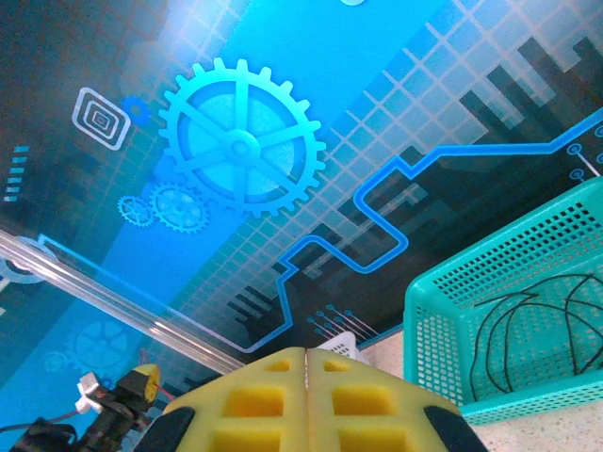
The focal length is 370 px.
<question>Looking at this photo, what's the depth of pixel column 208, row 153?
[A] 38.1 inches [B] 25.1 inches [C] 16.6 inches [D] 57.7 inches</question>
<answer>[B] 25.1 inches</answer>
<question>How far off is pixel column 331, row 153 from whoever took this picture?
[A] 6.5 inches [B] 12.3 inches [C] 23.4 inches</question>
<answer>[C] 23.4 inches</answer>
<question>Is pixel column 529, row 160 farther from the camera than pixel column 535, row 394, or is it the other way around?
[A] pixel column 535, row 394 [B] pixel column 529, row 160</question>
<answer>[B] pixel column 529, row 160</answer>
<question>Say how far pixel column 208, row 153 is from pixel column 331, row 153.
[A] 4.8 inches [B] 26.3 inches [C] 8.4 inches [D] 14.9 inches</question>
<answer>[C] 8.4 inches</answer>
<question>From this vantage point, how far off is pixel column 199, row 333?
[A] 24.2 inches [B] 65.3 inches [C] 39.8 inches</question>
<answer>[C] 39.8 inches</answer>
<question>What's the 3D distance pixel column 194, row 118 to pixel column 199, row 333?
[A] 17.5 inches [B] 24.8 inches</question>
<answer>[B] 24.8 inches</answer>
